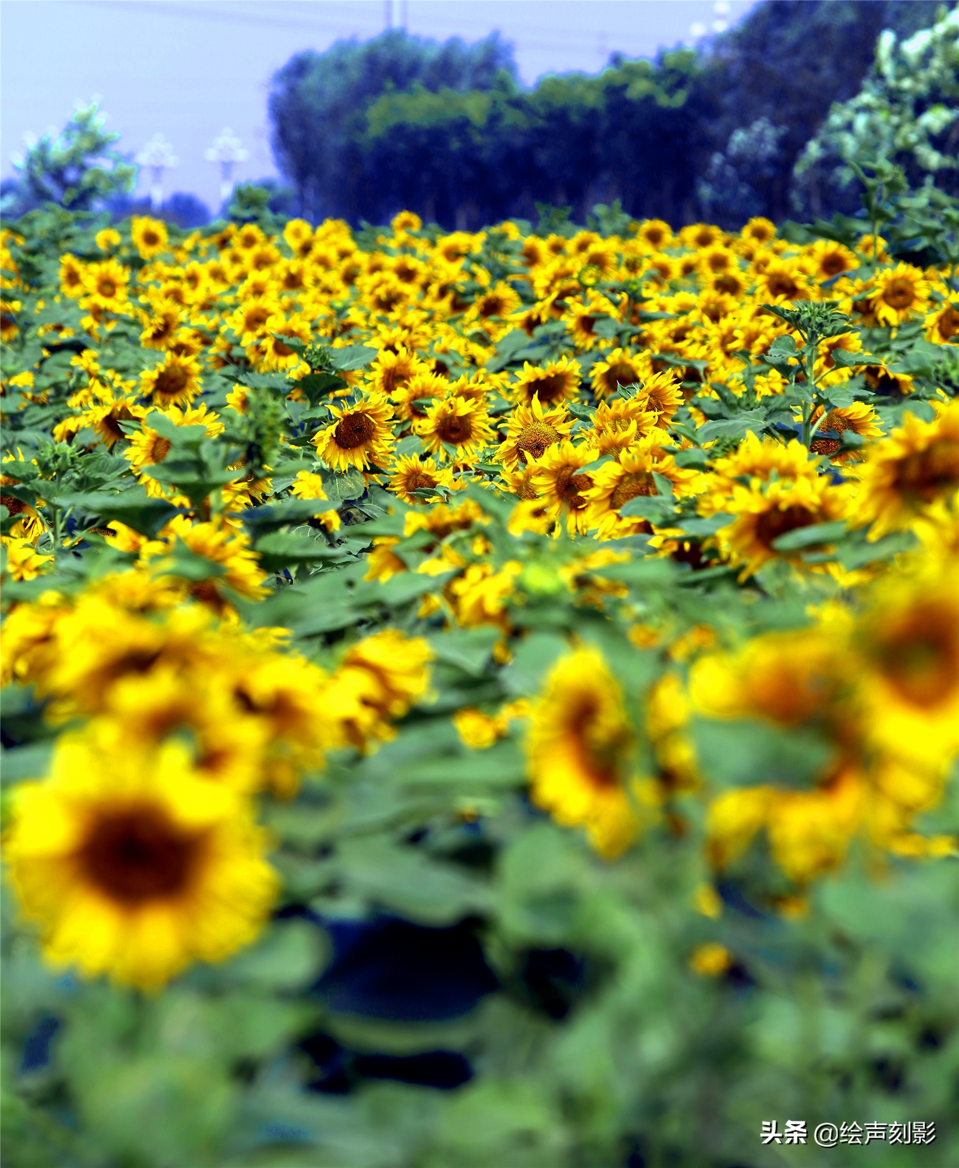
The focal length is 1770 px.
Relative to the camera, the sunflower at (x=585, y=751) sits at a depth of 5 ft.
